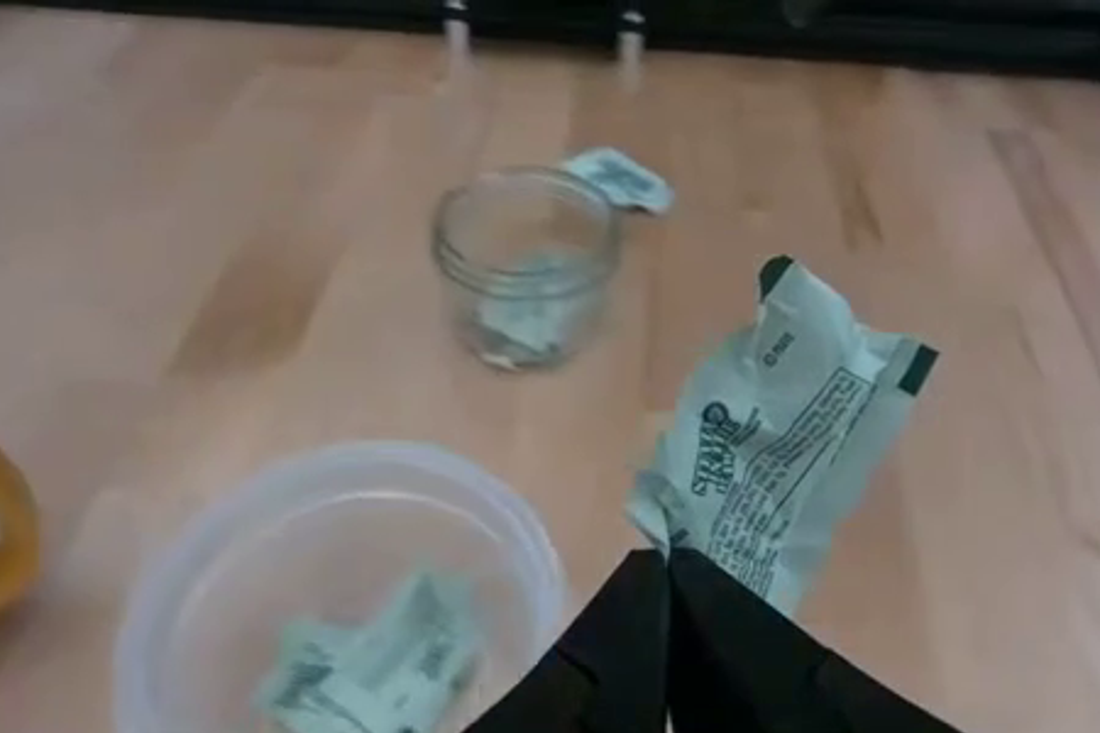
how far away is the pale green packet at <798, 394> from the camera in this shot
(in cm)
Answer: 11.3 cm, roughly.
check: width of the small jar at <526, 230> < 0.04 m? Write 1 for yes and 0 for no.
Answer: 0
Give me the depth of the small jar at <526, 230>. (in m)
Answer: Estimated at 0.312 m.
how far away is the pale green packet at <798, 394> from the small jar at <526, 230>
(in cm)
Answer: Estimated: 21.9 cm.
